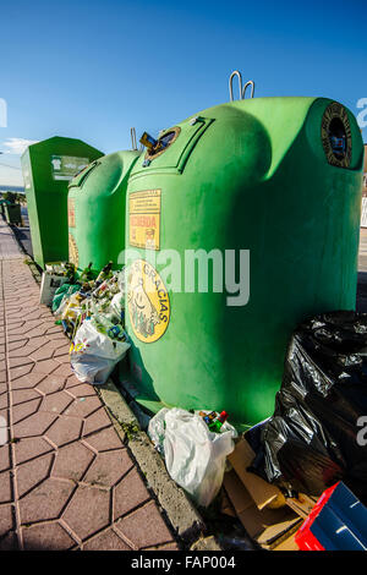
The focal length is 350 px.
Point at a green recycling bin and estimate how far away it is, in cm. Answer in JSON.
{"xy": [51, 192], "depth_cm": 448.3}
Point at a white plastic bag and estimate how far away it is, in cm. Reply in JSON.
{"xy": [192, 452], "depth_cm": 141.9}
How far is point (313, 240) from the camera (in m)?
1.520
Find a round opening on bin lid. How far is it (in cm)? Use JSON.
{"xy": [337, 135], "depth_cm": 156.8}
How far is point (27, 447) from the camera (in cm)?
160.4
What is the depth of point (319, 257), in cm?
155.1
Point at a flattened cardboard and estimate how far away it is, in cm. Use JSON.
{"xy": [257, 518], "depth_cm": 136.1}
